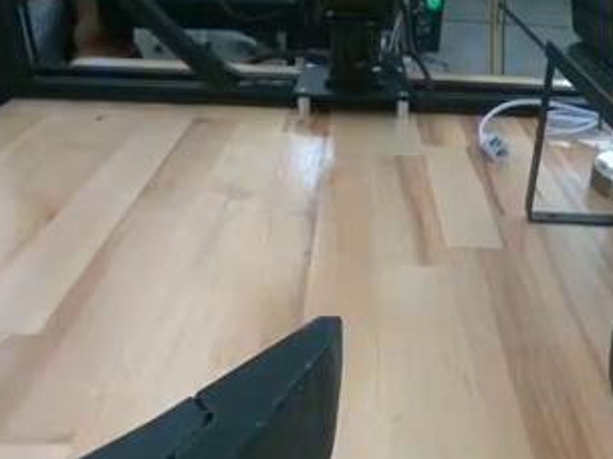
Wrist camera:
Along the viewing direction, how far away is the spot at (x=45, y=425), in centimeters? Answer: 31.6 centimeters
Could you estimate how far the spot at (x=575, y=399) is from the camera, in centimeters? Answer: 30.9 centimeters
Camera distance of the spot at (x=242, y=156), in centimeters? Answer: 59.6 centimeters
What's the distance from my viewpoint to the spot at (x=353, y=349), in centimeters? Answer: 35.4 centimeters
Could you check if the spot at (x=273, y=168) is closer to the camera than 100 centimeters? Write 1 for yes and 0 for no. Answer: 1
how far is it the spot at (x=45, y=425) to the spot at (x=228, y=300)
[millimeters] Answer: 117 millimeters
